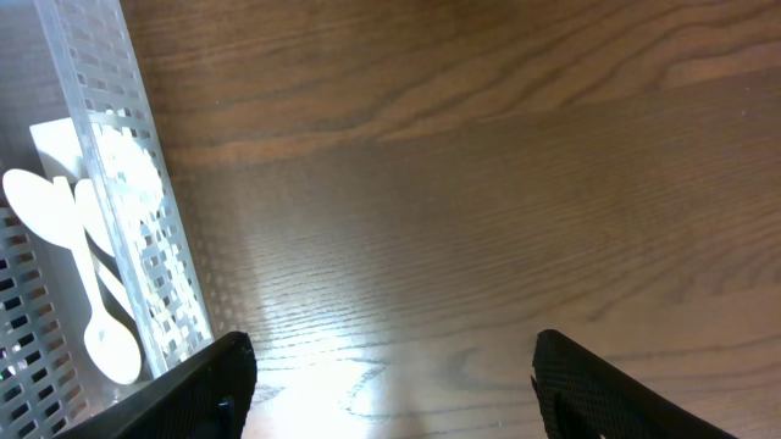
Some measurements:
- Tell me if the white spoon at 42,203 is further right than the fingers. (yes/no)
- No.
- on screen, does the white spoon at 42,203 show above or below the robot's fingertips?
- Above.
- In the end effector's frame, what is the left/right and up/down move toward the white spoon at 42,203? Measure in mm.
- Left: 242 mm, down: 33 mm.
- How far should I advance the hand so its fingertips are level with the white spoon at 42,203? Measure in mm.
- About 179 mm.
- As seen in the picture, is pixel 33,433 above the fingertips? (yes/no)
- No.
